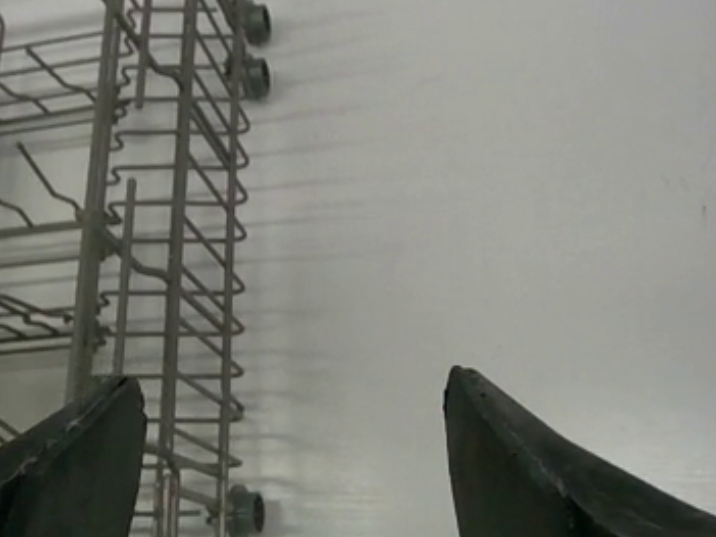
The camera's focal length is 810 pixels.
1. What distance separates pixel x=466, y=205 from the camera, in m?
Approximately 0.573m
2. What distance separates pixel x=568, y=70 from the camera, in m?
Approximately 0.598m
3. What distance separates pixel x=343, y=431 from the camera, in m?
Approximately 0.528m
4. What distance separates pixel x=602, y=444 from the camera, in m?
Approximately 0.498m
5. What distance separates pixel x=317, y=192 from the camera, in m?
Approximately 0.597m
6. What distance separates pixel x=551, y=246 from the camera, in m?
Approximately 0.550m
